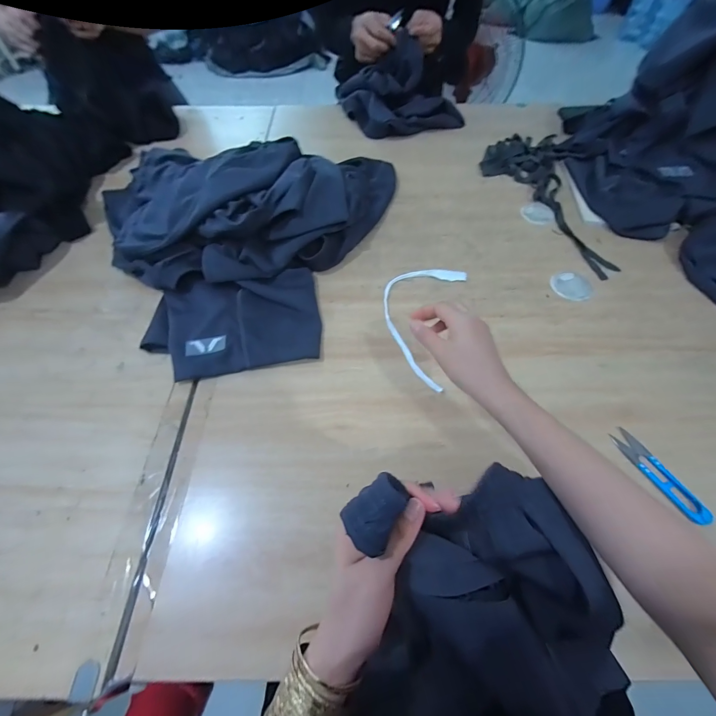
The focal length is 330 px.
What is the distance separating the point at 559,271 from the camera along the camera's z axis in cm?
58.3

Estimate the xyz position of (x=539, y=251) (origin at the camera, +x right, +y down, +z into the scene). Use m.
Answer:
(0.333, -0.196, 0.606)

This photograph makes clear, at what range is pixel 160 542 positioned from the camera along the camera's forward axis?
0.37 m

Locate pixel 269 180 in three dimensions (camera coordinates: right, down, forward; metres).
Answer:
(-0.150, -0.301, 0.560)

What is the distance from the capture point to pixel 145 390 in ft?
1.53

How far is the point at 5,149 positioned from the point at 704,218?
4.199ft

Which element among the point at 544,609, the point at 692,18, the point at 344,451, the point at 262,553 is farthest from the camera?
the point at 692,18

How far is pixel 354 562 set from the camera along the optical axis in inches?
8.83

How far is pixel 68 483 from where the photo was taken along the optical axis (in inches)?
16.02

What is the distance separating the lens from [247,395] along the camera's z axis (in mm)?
451

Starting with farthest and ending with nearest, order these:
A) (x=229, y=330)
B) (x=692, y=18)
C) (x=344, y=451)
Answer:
1. (x=692, y=18)
2. (x=229, y=330)
3. (x=344, y=451)

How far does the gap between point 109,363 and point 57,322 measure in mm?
141

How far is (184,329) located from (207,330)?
0.114 ft

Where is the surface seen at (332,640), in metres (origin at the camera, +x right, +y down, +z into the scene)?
(-0.017, 0.188, 0.220)

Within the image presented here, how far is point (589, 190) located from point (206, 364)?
80.7 centimetres

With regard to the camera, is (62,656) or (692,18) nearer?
(62,656)

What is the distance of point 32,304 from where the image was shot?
1.830ft

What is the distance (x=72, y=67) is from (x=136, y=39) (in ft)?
1.05

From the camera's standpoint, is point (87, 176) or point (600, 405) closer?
point (600, 405)

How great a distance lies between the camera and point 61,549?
370 mm

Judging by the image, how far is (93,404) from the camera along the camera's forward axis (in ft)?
1.50

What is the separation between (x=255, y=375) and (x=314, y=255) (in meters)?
0.23

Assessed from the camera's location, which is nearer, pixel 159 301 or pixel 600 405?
pixel 600 405
